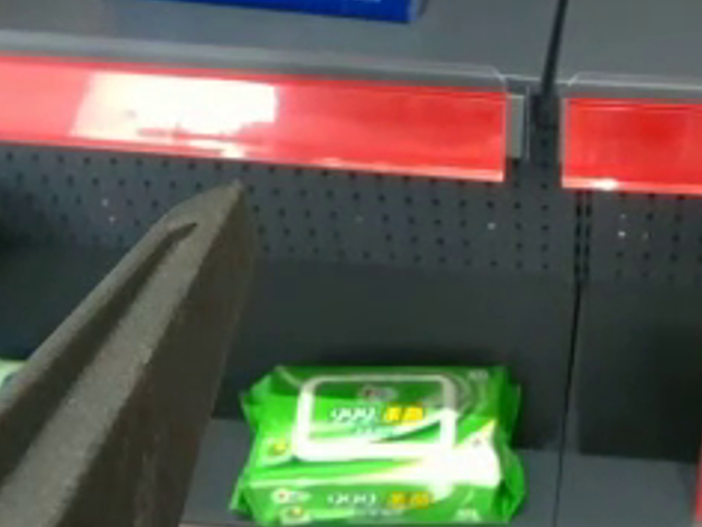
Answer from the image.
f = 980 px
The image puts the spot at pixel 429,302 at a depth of 85 cm.
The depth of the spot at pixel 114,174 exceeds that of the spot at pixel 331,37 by 44 cm.
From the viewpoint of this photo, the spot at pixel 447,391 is 70 cm away.
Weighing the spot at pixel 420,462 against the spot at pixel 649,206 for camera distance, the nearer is the spot at pixel 420,462.
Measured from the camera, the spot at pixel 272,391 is 73 cm away.
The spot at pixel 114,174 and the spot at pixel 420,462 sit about 39 cm from each other.
